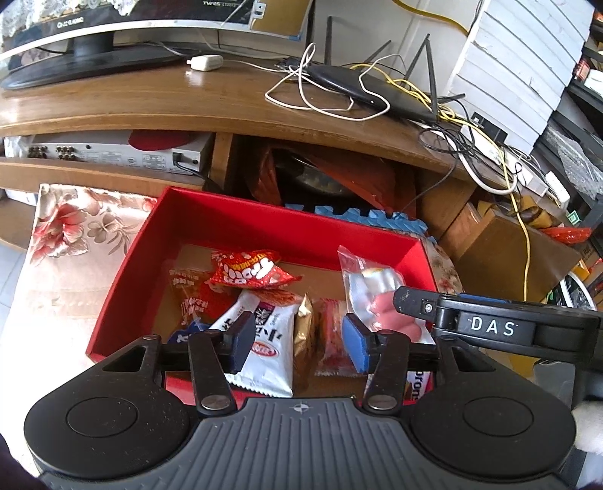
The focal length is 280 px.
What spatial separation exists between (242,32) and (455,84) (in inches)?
21.40

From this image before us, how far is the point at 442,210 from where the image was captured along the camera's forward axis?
50.8 cm

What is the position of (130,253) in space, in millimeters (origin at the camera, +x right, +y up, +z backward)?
(-135, 1, -194)

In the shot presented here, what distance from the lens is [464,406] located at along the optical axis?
0.053 m

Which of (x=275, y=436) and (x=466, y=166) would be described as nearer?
(x=275, y=436)

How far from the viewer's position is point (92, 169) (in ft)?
0.887

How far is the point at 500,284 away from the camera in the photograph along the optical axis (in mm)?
489

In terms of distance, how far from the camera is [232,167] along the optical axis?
35.7cm

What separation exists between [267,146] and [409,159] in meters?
0.195

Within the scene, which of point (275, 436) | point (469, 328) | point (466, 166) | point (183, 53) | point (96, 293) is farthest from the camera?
point (183, 53)

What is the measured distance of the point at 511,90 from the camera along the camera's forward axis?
0.515m

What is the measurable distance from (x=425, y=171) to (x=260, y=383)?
57.1cm

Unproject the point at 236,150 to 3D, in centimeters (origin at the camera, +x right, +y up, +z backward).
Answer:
(-8.4, 13.5, -34.6)

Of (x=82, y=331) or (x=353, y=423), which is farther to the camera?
(x=82, y=331)

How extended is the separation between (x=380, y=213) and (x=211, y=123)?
0.983 feet

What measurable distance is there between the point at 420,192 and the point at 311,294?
41.3 cm

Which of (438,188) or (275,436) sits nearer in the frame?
(275,436)

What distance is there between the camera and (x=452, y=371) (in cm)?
6.9

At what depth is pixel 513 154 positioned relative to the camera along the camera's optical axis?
0.520m

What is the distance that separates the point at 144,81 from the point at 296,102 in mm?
229

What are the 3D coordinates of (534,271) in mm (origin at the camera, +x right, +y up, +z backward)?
(516, -38, -462)

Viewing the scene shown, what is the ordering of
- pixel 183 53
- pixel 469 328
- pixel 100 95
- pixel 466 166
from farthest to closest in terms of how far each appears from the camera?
pixel 183 53
pixel 466 166
pixel 100 95
pixel 469 328

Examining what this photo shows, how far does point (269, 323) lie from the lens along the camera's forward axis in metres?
0.208
